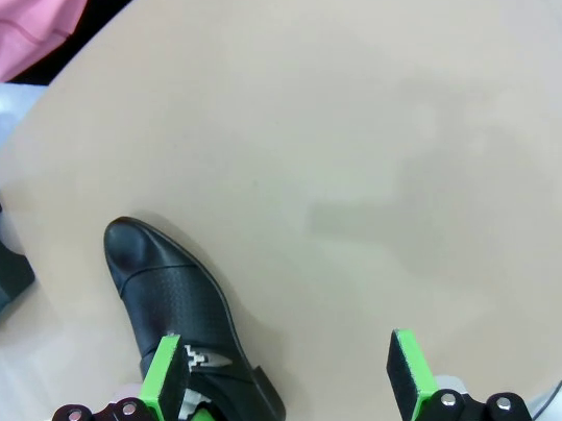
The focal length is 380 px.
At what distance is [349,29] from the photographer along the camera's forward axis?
31.6 cm

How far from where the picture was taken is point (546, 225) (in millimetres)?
289

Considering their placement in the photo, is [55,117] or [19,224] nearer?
[55,117]

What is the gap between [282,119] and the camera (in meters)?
0.34

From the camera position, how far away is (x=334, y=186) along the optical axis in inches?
13.22

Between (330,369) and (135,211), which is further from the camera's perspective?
(135,211)

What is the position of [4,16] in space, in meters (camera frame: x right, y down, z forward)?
(-0.383, -0.279, 0.374)

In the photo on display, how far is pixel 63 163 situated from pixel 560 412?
0.75 m

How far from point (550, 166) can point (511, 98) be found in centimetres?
7.1

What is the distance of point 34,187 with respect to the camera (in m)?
0.43

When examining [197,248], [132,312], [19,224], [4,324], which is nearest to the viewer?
[132,312]

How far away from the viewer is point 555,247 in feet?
0.95

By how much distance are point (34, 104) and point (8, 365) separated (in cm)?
44.5

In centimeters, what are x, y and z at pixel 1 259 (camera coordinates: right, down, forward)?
(-37.4, 6.0, 40.6)

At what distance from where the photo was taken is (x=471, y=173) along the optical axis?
11.96 inches

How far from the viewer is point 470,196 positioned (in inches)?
12.06

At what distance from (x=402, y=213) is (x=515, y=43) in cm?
19.7
